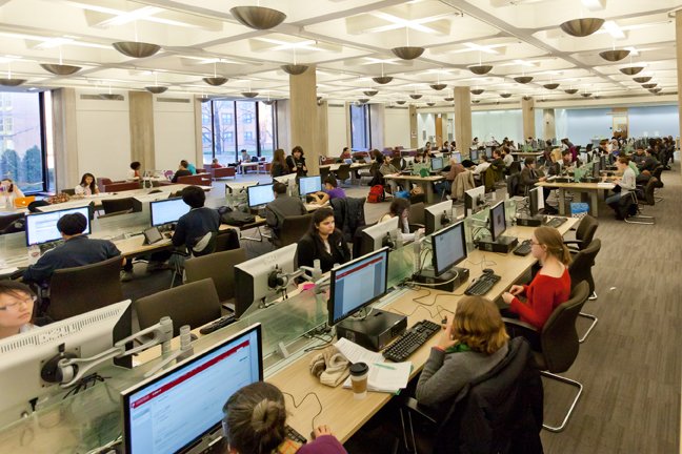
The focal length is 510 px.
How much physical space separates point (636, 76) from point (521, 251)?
14.0 metres

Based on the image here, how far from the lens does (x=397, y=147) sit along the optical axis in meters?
26.7

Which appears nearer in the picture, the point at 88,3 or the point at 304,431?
the point at 304,431

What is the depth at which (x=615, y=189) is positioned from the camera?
10.1m

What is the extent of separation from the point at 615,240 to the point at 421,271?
552 centimetres

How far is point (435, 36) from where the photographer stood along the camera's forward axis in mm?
9445

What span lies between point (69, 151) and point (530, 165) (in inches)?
512

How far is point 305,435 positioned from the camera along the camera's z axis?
6.71 feet

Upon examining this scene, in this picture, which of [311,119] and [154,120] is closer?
[311,119]

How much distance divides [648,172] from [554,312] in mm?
10114

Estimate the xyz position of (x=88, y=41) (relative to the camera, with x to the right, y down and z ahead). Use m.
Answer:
(-4.04, -2.97, 8.20)

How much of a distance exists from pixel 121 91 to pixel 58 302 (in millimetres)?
14602

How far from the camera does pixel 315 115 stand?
1152cm

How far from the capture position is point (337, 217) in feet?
20.4

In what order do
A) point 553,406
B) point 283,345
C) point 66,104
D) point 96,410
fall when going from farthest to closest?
point 66,104 → point 553,406 → point 283,345 → point 96,410

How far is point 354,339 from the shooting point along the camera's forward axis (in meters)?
2.86

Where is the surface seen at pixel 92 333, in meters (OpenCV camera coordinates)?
(-1.00, 0.43, 2.06)

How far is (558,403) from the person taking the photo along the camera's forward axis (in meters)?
3.46

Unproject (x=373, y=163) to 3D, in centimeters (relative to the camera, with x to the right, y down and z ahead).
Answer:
(102, -203, 1634)

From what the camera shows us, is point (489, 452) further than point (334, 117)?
No

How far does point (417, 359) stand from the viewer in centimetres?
267

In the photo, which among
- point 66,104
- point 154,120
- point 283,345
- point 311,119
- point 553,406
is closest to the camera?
point 283,345

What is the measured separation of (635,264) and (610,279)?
88cm
